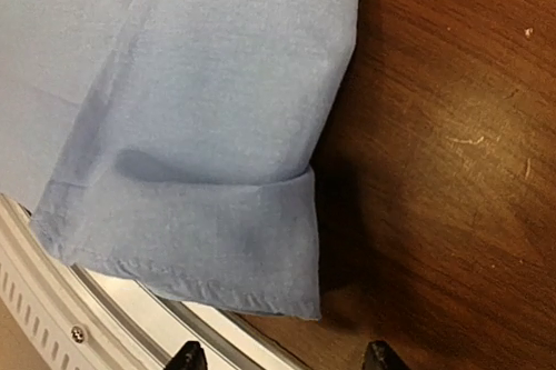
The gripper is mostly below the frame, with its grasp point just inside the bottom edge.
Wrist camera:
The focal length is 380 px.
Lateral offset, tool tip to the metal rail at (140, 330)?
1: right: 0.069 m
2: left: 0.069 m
2: left: 0.069 m
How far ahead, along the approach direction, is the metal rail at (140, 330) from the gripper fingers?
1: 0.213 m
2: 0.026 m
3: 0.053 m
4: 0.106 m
3: 0.053 m
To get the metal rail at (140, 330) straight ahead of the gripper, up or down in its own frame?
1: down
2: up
1: down
